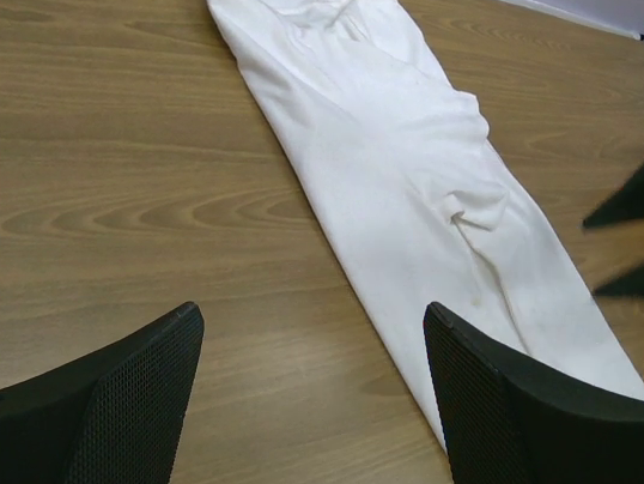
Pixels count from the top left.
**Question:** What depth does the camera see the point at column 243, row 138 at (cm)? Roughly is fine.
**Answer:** 38

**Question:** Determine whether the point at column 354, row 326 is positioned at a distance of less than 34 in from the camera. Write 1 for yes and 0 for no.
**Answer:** 1

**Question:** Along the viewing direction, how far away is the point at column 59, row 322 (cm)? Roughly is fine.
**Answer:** 27

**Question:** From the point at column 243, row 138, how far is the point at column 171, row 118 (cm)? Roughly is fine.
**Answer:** 6

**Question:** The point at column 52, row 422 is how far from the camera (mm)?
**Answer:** 71

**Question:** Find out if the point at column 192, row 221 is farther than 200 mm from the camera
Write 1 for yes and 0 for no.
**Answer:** 1

